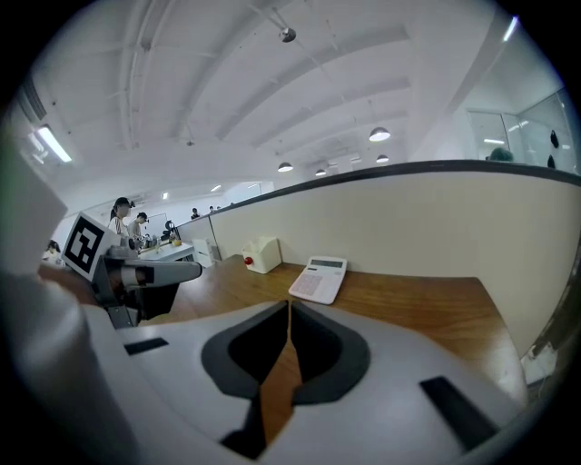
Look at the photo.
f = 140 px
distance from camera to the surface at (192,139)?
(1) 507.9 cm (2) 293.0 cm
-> 2
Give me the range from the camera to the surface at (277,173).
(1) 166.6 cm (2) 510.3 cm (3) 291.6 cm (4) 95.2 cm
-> 2
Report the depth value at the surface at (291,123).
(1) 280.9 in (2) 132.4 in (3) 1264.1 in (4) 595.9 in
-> 2
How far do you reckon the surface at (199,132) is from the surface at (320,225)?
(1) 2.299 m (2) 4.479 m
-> 2
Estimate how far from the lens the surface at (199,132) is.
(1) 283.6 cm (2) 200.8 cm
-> 1
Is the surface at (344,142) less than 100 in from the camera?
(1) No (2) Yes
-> 1
